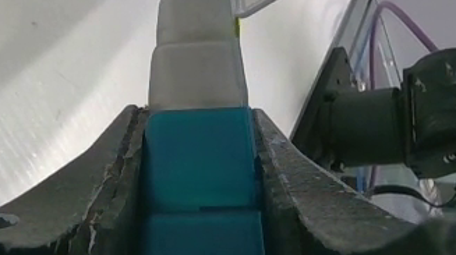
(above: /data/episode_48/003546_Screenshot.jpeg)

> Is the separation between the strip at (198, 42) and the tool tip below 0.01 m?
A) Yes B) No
B)
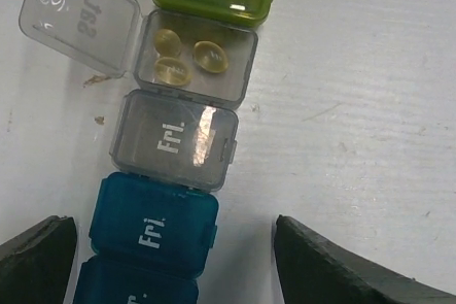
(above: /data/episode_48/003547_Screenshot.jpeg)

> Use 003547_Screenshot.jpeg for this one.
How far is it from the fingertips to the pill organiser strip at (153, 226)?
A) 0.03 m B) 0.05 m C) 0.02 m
C)
